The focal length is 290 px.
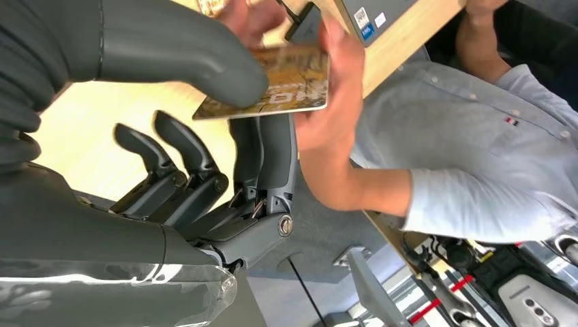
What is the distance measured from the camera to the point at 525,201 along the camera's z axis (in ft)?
1.20

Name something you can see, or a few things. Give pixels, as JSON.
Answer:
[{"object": "gold card", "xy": [272, 84]}]

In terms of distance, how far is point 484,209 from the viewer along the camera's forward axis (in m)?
0.37

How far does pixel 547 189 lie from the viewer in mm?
366

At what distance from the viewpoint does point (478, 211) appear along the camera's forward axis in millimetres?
367

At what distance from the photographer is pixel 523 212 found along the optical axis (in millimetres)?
362

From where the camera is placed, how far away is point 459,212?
1.206 ft

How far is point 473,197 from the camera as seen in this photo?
0.37 meters
